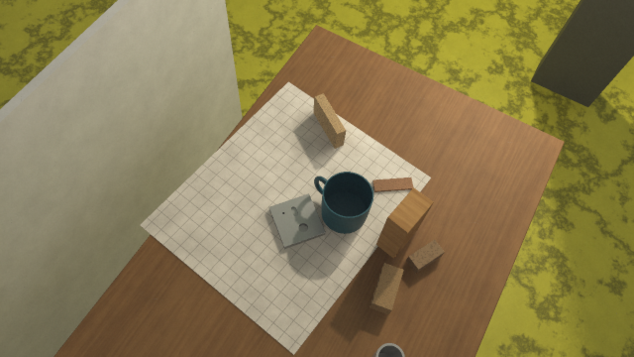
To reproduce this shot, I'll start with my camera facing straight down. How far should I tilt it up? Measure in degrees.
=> Roughly 27°
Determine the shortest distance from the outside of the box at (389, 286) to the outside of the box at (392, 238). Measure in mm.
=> Roughly 25 millimetres
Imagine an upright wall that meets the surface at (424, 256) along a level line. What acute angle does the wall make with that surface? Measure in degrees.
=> Roughly 89°
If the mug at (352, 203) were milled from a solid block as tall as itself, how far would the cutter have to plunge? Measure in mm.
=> Roughly 79 millimetres
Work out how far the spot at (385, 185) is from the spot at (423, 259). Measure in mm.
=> Roughly 171 millimetres
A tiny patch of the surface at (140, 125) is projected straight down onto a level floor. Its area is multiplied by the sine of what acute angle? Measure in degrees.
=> Roughly 0°
